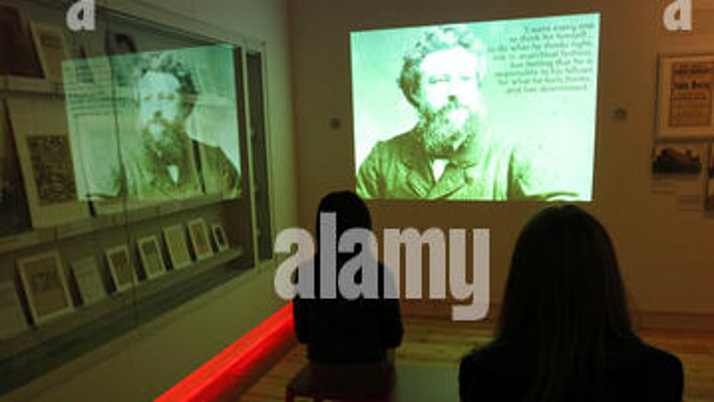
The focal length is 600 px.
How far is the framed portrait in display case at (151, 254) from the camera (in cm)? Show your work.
Endpoints: (146, 235), (156, 278)
Physical span ~ 24.1 cm
Apparent span = sqrt((156 - 146)**2 + (278 - 235)**2) = 44 px
Depth = focal length * physical span / apparent span = 600 * 24.1 / 44 = 328.6 cm
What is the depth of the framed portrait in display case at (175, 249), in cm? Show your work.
Endpoints: (172, 225), (182, 268)
Physical span ~ 26.7 cm
Apparent span = sqrt((182 - 172)**2 + (268 - 225)**2) = 44 px
Depth = focal length * physical span / apparent span = 600 * 26.7 / 44 = 364.1 cm
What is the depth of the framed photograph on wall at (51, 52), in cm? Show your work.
Endpoints: (44, 22), (60, 82)
Physical span ~ 26.0 cm
Apparent span = sqrt((60 - 44)**2 + (82 - 22)**2) = 62 px
Depth = focal length * physical span / apparent span = 600 * 26.0 / 62 = 251.6 cm
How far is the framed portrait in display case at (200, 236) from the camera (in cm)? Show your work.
Endpoints: (195, 219), (205, 259)
Physical span ~ 26.3 cm
Apparent span = sqrt((205 - 195)**2 + (259 - 219)**2) = 41 px
Depth = focal length * physical span / apparent span = 600 * 26.3 / 41 = 384.9 cm
